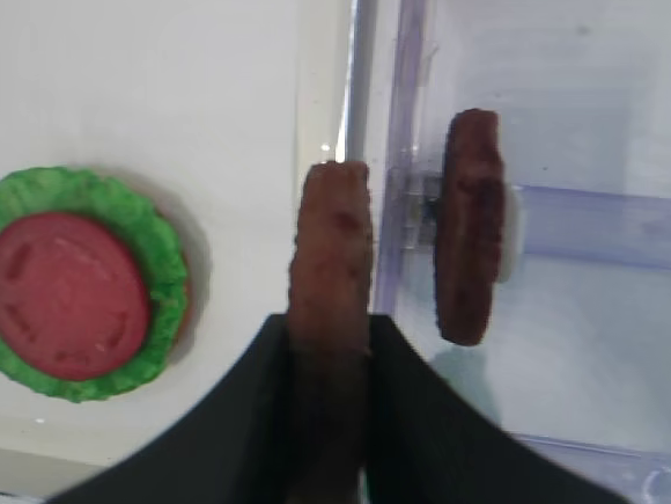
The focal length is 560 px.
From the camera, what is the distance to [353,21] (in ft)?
0.854

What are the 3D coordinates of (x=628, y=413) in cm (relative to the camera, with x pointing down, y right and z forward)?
(7.9, 14.3, 28.3)

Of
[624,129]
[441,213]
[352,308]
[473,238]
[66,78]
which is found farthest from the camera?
[66,78]

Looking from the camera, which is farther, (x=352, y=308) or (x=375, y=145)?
(x=375, y=145)

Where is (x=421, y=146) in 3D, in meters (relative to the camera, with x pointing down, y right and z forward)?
(-0.051, 0.041, 0.270)

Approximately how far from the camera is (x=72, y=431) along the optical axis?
0.319m

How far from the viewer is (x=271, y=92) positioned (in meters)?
0.271

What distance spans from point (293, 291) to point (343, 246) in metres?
0.012

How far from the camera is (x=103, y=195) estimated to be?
26.8 cm

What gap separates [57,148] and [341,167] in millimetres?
226

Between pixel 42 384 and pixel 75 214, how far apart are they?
0.088m

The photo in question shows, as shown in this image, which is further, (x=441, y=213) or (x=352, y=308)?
(x=441, y=213)

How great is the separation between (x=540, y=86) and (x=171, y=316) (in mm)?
204

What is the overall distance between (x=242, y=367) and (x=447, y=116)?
0.204 m

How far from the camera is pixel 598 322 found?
0.277 metres

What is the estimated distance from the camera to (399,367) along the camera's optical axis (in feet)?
0.308

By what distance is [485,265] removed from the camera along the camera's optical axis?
0.599ft

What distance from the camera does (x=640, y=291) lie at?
27.2 centimetres

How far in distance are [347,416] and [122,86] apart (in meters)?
0.235

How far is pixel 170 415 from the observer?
309mm

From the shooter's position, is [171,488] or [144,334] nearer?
[171,488]

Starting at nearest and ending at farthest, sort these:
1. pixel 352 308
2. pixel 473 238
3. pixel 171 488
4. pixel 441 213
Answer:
pixel 171 488 < pixel 352 308 < pixel 473 238 < pixel 441 213

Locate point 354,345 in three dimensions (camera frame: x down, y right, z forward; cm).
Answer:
(1.7, 0.3, 10.1)
